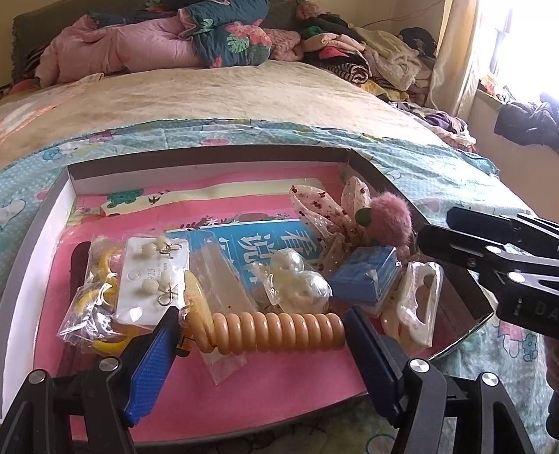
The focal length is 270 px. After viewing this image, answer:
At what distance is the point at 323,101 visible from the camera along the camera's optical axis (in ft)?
2.050

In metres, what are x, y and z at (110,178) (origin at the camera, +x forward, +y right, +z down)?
(0.213, -0.156, -0.047)

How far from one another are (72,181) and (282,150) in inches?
8.26

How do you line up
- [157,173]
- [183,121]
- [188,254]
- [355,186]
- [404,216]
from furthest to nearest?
[183,121] > [157,173] > [355,186] > [404,216] > [188,254]

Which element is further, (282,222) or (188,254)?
(282,222)

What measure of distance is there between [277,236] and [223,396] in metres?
0.122

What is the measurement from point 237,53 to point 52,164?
0.913m

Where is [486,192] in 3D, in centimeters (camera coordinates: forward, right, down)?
(38.8, 38.4, -7.1)

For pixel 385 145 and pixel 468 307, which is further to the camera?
pixel 385 145

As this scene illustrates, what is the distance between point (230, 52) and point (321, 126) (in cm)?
71.9

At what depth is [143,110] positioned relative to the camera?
405mm

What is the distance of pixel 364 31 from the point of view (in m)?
1.498

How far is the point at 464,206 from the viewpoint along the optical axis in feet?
0.955

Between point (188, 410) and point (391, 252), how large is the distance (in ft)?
0.466

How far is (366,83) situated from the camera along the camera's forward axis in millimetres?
1374

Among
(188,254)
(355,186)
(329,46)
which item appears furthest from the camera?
(329,46)

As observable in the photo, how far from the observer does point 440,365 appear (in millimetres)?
135

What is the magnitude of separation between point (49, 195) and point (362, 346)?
235 mm

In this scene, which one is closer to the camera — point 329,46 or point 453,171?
point 453,171

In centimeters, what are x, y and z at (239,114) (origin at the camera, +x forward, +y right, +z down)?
(43.0, -6.5, -19.3)

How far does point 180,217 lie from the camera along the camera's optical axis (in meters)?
0.204

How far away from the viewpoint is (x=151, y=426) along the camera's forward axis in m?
0.091

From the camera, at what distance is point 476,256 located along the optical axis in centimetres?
10.7
